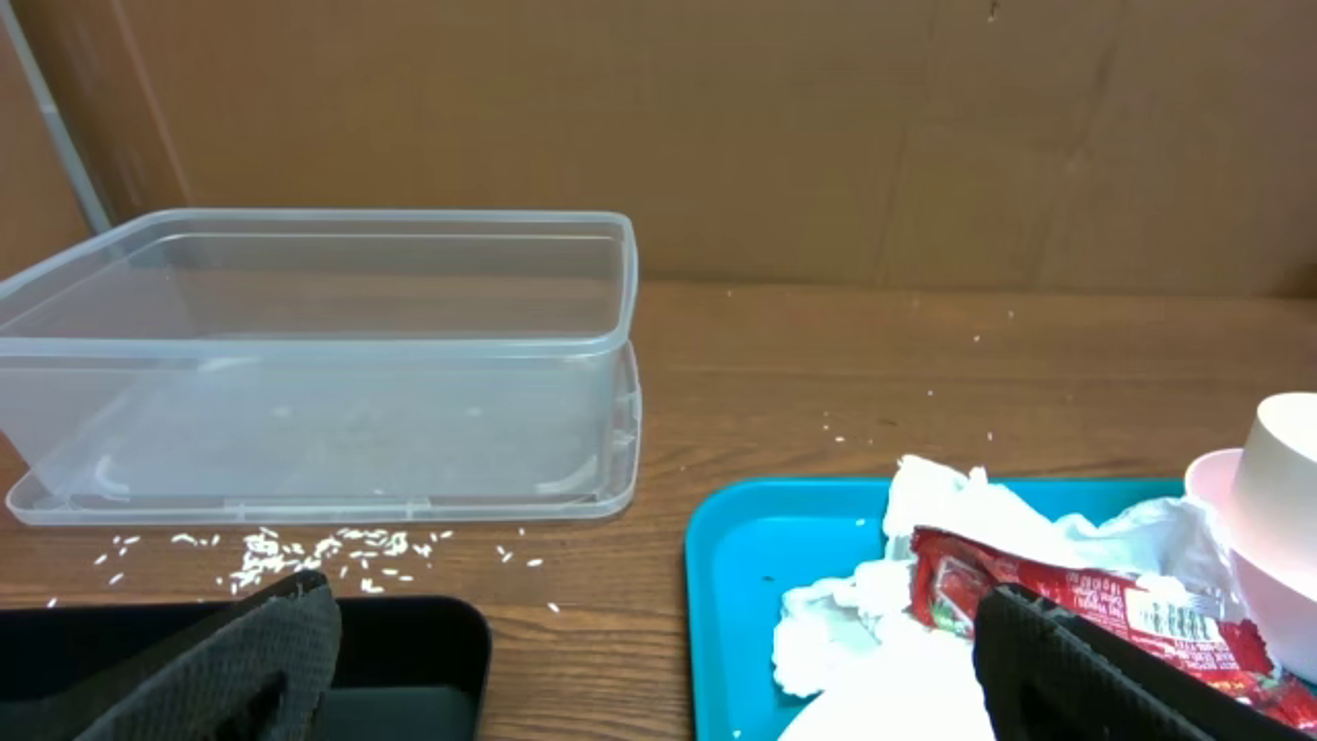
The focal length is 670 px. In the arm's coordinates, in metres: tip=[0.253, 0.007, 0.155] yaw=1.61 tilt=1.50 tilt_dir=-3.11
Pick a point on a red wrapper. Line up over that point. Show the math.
Red wrapper: pixel (1215, 649)
Spot straight below the gripper: below the image
Gap right in the image ≈ 0.222 m
Gap up in the image ≈ 0.104 m
Image right, in the arm's axes = (cos(yaw), sin(yaw)) = (cos(1.61), sin(1.61)) = (-0.039, 0.999)
Image up, in the arm's axes = (-sin(yaw), cos(yaw)) = (-0.999, -0.039)
Move = gap right × image right + gap up × image up = 0.222 × (-0.039, 0.999) + 0.104 × (-0.999, -0.039) = (-0.113, 0.218) m
New position = tip + move = (0.253, 0.007) + (-0.113, 0.218) = (0.140, 0.225) m
Distance to move = √((-0.113)² + 0.218²) = 0.246 m
Lined up already (within 0.02 m)? 0.246 ≥ 0.02, so no
